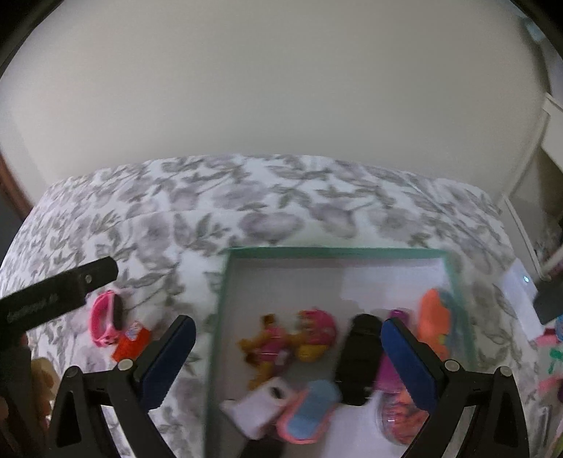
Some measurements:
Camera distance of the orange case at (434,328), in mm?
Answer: 149 mm
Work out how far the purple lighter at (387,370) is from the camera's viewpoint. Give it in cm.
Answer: 13 cm
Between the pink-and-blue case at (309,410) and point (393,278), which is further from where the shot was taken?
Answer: Point (393,278)
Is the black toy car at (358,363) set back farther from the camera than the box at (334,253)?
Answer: Nope
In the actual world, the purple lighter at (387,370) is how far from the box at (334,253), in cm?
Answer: 12 cm
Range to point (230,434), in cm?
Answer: 12 cm
